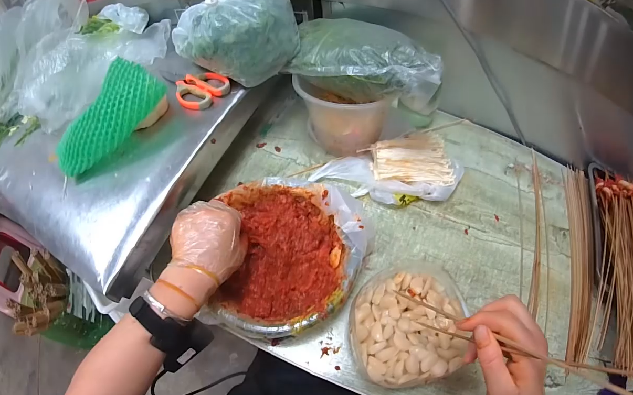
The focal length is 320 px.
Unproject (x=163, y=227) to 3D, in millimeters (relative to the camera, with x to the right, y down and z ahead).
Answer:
(-212, 39, 412)

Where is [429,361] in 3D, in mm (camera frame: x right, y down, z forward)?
(136, 183, 322)

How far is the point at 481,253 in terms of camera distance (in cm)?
45.6

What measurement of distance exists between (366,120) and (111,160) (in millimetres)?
401

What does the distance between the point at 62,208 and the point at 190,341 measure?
294 mm

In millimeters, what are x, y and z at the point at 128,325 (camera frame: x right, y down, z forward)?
(-186, 127, 265)

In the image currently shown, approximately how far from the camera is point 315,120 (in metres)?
0.524

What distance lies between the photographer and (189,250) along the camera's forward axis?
1.067ft

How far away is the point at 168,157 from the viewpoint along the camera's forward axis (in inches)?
16.75

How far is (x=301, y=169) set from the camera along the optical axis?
0.548m

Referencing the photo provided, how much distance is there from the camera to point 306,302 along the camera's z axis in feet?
1.337

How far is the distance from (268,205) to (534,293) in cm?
44.6

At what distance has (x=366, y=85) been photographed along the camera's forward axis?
0.431m

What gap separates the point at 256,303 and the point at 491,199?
0.424 meters

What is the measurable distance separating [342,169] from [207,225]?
25.8 centimetres

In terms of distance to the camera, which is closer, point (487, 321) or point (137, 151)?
point (487, 321)

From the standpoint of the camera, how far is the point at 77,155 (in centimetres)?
38.6

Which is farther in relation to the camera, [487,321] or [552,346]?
[552,346]

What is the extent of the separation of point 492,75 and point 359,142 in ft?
1.000

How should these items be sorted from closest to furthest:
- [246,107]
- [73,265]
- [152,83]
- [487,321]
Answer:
[487,321]
[73,265]
[152,83]
[246,107]

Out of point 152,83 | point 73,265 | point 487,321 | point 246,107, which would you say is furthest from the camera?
point 246,107

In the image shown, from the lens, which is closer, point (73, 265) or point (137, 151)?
point (73, 265)

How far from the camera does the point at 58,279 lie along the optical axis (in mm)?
732
